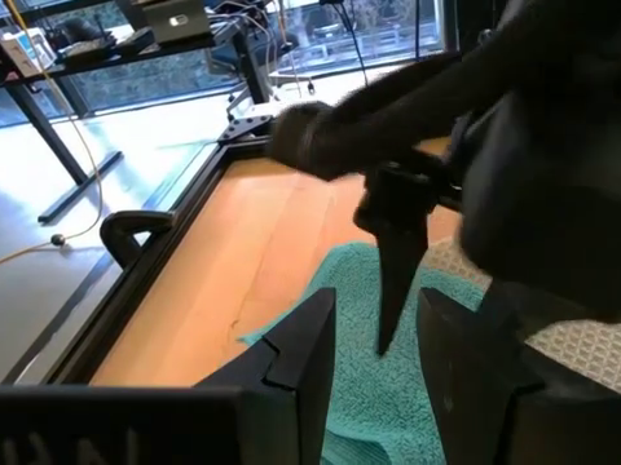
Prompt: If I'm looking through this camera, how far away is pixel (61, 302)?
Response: Estimated at 185.3 centimeters.

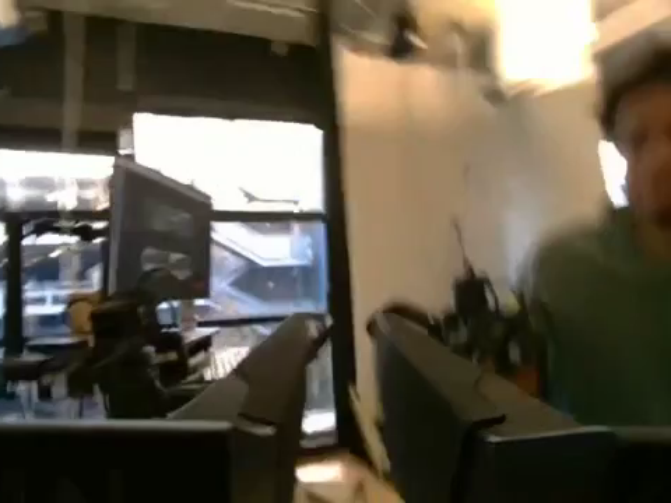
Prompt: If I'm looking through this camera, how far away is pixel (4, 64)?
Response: Estimated at 209.9 centimeters.

